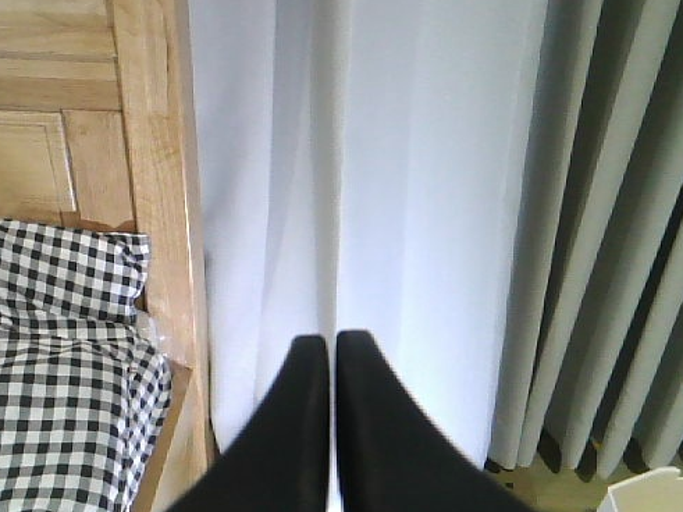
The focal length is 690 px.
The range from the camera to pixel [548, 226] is nine hundred seventy-eight millimetres.
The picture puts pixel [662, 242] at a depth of one thousand twenty-seven millimetres.
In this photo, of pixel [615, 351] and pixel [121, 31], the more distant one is pixel [615, 351].
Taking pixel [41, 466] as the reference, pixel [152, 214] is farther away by one hundred seventy-three millimetres.
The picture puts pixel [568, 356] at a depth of one thousand one hundred ninety-four millimetres.
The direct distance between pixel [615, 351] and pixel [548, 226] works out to two hundred seventy-seven millimetres.
